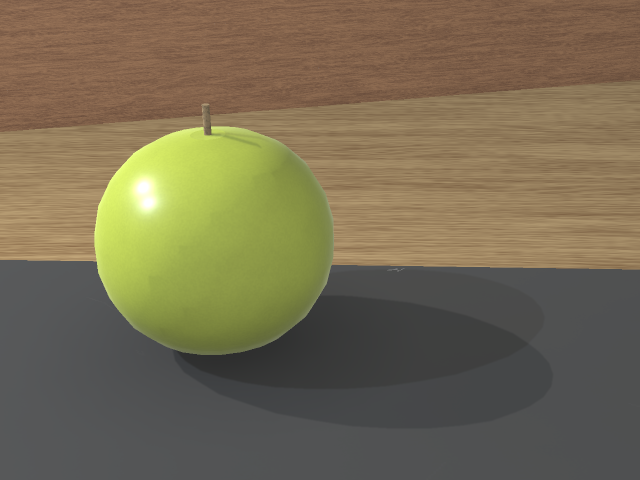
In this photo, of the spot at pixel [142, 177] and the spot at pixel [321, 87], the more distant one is the spot at pixel [321, 87].
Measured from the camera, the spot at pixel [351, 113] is 3.53 m away.
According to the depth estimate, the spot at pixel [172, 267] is 0.29 m from the camera.
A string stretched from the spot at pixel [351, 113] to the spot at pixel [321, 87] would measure 0.18 m.
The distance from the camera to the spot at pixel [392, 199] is 2.70 m.
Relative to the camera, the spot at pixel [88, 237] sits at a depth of 2.50 m.
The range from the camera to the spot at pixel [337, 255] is 2.35 m.
